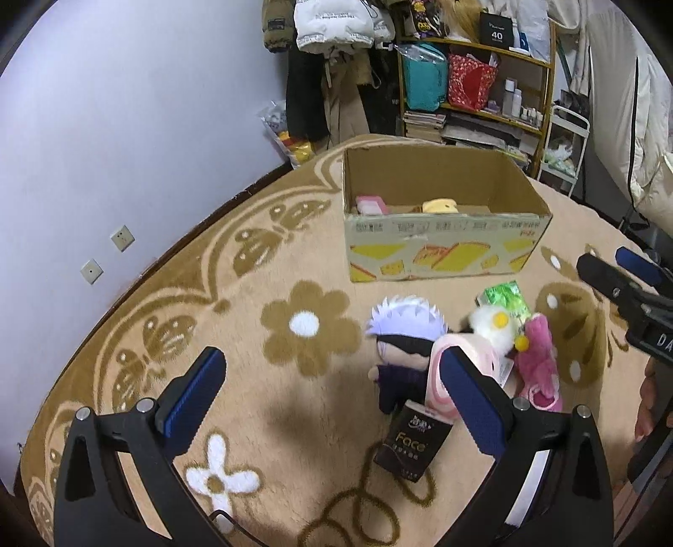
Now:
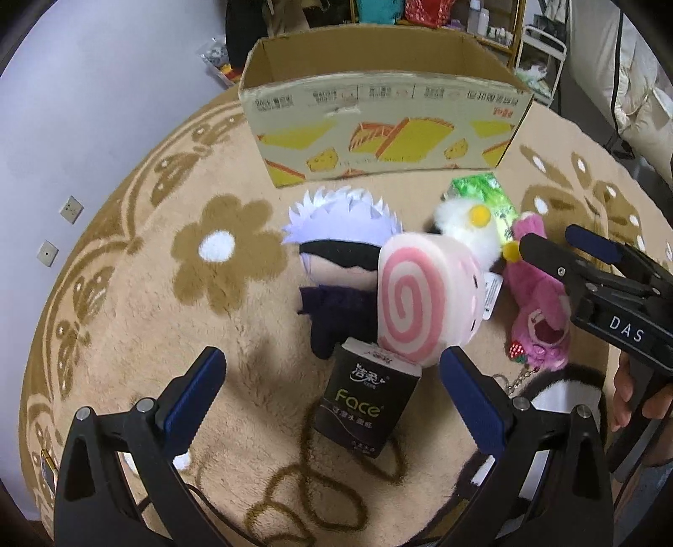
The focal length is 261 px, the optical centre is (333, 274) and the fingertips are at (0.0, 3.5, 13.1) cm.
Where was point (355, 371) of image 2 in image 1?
[412, 420]
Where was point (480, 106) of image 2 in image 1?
[511, 231]
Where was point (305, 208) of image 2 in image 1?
[383, 309]
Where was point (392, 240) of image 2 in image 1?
[441, 338]
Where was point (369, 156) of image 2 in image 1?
[426, 267]
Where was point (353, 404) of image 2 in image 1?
[408, 442]
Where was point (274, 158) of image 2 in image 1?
[357, 263]
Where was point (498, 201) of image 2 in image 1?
[516, 304]
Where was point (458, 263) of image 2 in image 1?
[482, 354]
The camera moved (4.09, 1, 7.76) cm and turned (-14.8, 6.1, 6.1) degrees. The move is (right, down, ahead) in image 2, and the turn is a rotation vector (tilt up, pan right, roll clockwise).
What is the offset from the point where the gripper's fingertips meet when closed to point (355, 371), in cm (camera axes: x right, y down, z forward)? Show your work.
Same point in image 1: (412, 420)
Lens distortion: too large to triangulate
Estimated depth ≈ 12.9 cm
Right of the camera ≈ 1.1 cm
Down from the camera ≈ 5.0 cm
Offset = (right, down, depth) − fingertips = (1.1, 5.0, 12.9) − (0.0, 3.5, 13.1) = (1.1, 1.5, -0.2) cm
Between the fingers? maybe
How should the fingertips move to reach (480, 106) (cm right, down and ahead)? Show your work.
Same point in image 1: (511, 231)
Lens distortion: too large to triangulate
Estimated depth ≈ 15.3 cm
Right of the camera ≈ 12.0 cm
Down from the camera ≈ -13.7 cm
Offset = (right, down, depth) − fingertips = (12.0, -13.7, 15.3) − (0.0, 3.5, 13.1) = (12.0, -17.2, 2.2) cm
Between the fingers? no
